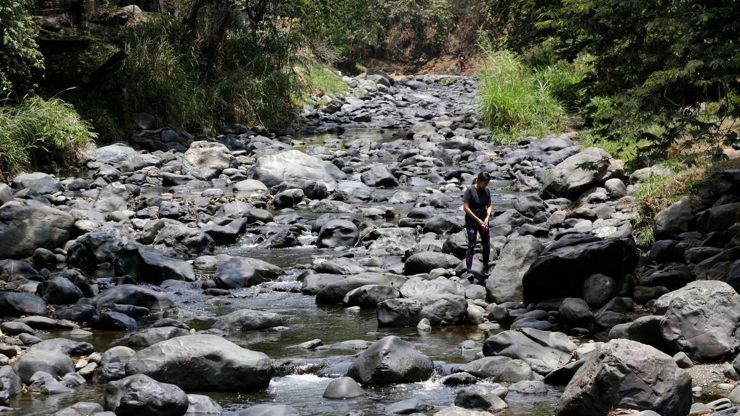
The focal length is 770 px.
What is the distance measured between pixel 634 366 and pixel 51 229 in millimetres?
7723

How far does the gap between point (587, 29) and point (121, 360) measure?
185 inches

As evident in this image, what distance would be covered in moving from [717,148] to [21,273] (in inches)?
278

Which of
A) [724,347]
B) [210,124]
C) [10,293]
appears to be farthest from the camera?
[210,124]

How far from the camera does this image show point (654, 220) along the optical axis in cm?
924

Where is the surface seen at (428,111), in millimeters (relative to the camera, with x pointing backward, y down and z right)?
(-27422, -3433, 2102)

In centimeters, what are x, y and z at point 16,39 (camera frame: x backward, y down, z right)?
(-1406, -308, -647)

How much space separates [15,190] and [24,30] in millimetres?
3615

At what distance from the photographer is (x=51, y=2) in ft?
69.1

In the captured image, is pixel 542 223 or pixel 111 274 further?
pixel 542 223

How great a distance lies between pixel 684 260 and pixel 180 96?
48.0 ft

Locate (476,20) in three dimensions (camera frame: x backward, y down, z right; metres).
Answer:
(-51.47, -12.60, 7.13)

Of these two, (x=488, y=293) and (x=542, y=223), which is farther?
(x=542, y=223)

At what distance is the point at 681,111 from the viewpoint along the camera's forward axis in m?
6.25

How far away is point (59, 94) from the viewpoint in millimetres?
17109

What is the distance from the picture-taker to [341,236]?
1063cm

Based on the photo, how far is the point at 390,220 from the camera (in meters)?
11.9

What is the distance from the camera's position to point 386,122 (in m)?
25.6

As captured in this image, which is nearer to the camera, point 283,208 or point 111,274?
point 111,274

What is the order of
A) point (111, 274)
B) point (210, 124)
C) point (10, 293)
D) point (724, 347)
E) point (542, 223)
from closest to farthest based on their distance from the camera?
point (724, 347), point (10, 293), point (111, 274), point (542, 223), point (210, 124)

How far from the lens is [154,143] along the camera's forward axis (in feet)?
58.3

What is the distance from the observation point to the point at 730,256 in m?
7.23

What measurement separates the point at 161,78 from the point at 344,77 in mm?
18202
